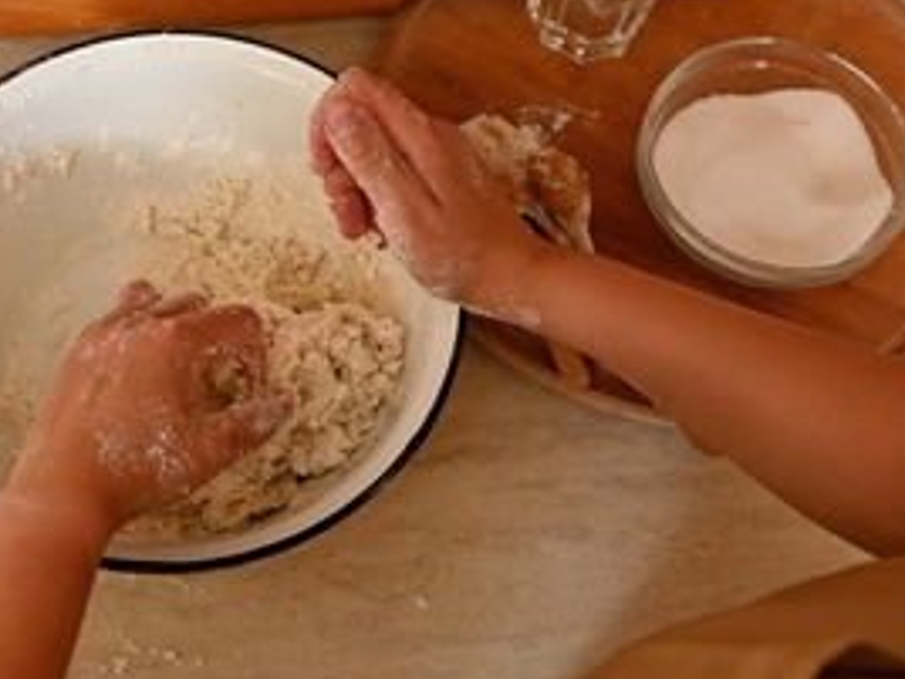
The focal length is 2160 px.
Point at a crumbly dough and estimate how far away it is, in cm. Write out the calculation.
Pixel: (298, 319)
Opposite edges: (244, 525), (271, 173)
Size in pixels = √((271 - 244)² + (525 - 173)²) = 353 px
Actual size ≈ 17.8 cm
Depth = focal length · actual size / size in pixels = 2160 · 17.8 / 353 = 108.9 cm
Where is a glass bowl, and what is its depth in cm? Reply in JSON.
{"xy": [764, 79], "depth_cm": 114.2}
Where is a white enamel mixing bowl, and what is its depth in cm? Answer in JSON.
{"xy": [79, 258], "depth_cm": 113.0}
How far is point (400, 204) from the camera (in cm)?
101.0
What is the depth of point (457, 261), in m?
1.01
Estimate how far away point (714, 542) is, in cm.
105.4
